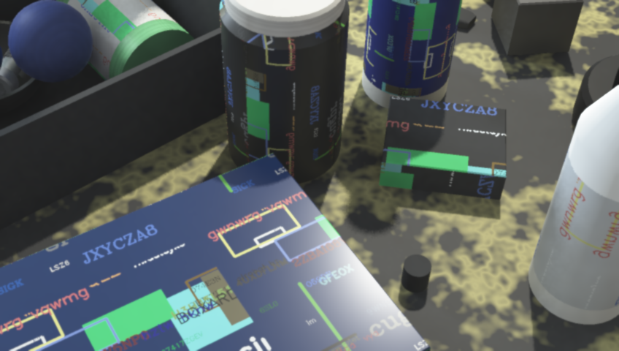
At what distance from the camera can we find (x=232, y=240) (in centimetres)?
50.2

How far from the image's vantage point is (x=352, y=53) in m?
0.719

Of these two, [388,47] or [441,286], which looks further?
[388,47]

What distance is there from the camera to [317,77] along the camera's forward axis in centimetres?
54.9

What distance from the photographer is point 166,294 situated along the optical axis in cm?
47.7

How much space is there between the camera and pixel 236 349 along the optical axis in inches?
17.90

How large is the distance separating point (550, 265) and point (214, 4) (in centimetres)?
30.7

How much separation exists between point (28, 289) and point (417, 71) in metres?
0.313

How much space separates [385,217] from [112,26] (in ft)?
0.767

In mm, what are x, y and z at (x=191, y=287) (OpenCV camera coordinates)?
(-63, 60, 480)

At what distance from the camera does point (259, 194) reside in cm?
52.6

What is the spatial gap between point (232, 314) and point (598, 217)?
0.665 feet

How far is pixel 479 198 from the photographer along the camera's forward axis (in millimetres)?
616

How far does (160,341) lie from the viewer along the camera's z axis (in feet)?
1.498

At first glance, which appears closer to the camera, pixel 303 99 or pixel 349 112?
pixel 303 99

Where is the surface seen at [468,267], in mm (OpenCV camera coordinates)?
(103, 59, 576)

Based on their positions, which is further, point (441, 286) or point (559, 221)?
point (441, 286)
